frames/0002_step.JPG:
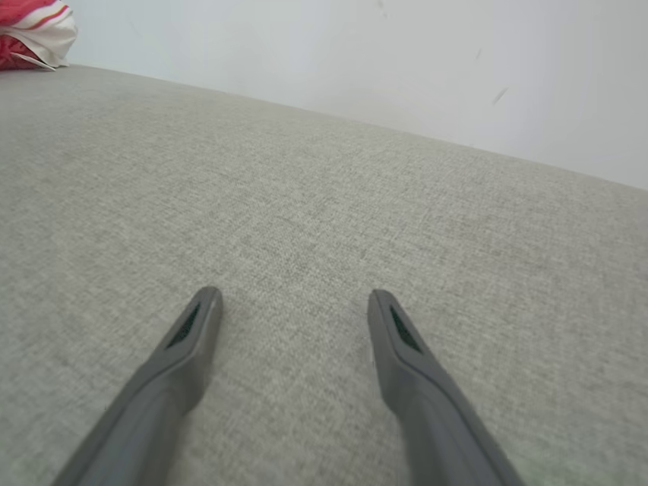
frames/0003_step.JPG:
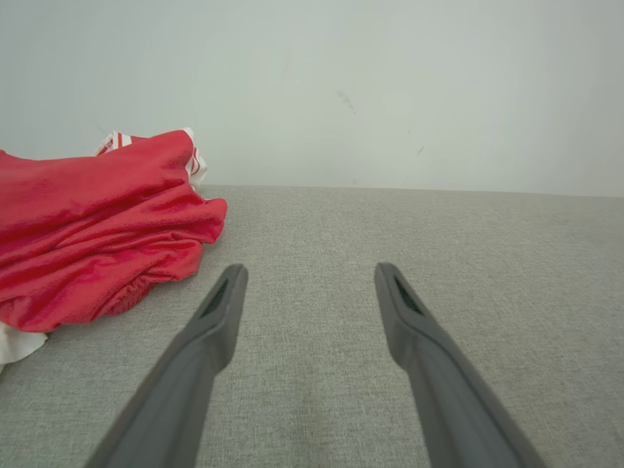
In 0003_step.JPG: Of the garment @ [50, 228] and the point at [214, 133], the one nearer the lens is the garment @ [50, 228].
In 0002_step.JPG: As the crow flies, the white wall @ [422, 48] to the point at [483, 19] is 6.3 cm.
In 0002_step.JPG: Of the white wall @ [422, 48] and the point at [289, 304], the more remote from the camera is the white wall @ [422, 48].
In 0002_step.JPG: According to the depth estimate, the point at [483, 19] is 37.0 cm from the camera.
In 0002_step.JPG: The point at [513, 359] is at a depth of 9.7 cm.
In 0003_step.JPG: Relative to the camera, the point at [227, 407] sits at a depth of 16.2 cm.
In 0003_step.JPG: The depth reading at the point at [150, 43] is 45.7 cm.
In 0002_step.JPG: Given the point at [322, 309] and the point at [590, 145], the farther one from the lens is the point at [590, 145].
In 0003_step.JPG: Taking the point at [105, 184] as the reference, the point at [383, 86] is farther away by 33.5 cm.
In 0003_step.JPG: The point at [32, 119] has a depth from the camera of 49.7 cm.
